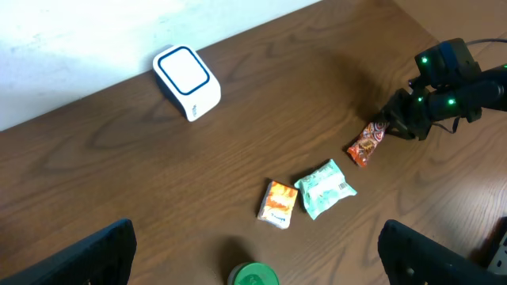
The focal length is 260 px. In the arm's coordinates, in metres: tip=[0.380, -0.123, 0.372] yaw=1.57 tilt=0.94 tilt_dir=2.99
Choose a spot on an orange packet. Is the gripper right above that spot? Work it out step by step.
Orange packet: at (275, 213)
Spot straight below the gripper: (208, 263)
Offset right in the picture ≈ 0.109 m
Offset up in the picture ≈ 0.081 m
Picture right, in the arm's axes = (cos(yaw), sin(yaw)) = (cos(1.57), sin(1.57)) = (0.001, 1.000)
Picture up, in the arm's axes = (-sin(yaw), cos(yaw)) = (-1.000, 0.001)
Move = offset right × picture right + offset up × picture up = 0.109 × (0.001, 1.000) + 0.081 × (-1.000, 0.001) = (-0.081, 0.109) m
New position = tip + move = (0.380, -0.123) + (-0.081, 0.109) = (0.299, -0.014) m
Length of the move = √((-0.081)² + 0.109²) = 0.136 m
Lined up (within 0.02 m)? 0.136 ≥ 0.02, so no
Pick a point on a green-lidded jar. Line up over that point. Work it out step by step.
Green-lidded jar: at (259, 271)
Spot straight below the gripper: (208, 263)
Offset right in the picture ≈ 0.068 m
Offset up in the picture ≈ -0.012 m
Picture right, in the arm's axes = (cos(yaw), sin(yaw)) = (cos(1.57), sin(1.57)) = (0.001, 1.000)
Picture up, in the arm's axes = (-sin(yaw), cos(yaw)) = (-1.000, 0.001)
Move = offset right × picture right + offset up × picture up = 0.068 × (0.001, 1.000) + (-0.012) × (-1.000, 0.001) = (0.012, 0.068) m
New position = tip + move = (0.380, -0.123) + (0.012, 0.068) = (0.392, -0.055) m
Length of the move = √(0.012² + 0.068²) = 0.069 m
Lined up to begin with (within 0.02 m)? 0.069 ≥ 0.02, so no
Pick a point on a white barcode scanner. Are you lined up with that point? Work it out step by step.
White barcode scanner: at (187, 81)
Spot straight below the gripper: (208, 263)
Offset right in the picture ≈ -0.069 m
Offset up in the picture ≈ 0.306 m
Picture right, in the arm's axes = (cos(yaw), sin(yaw)) = (cos(1.57), sin(1.57)) = (0.001, 1.000)
Picture up, in the arm's axes = (-sin(yaw), cos(yaw)) = (-1.000, 0.001)
Move = offset right × picture right + offset up × picture up = -0.069 × (0.001, 1.000) + 0.306 × (-1.000, 0.001) = (-0.306, -0.069) m
New position = tip + move = (0.380, -0.123) + (-0.306, -0.069) = (0.074, -0.192) m
Length of the move = √((-0.306)² + (-0.069)²) = 0.314 m
Lined up (within 0.02 m)? 0.314 ≥ 0.02, so no
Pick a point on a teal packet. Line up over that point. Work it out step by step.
Teal packet: at (325, 188)
Spot straight below the gripper: (208, 263)
Offset right in the picture ≈ 0.212 m
Offset up in the picture ≈ 0.134 m
Picture right, in the arm's axes = (cos(yaw), sin(yaw)) = (cos(1.57), sin(1.57)) = (0.001, 1.000)
Picture up, in the arm's axes = (-sin(yaw), cos(yaw)) = (-1.000, 0.001)
Move = offset right × picture right + offset up × picture up = 0.212 × (0.001, 1.000) + 0.134 × (-1.000, 0.001) = (-0.134, 0.212) m
New position = tip + move = (0.380, -0.123) + (-0.134, 0.212) = (0.246, 0.089) m
Length of the move = √((-0.134)² + 0.212²) = 0.251 m
Lined up to begin with (within 0.02 m)? 0.251 ≥ 0.02, so no
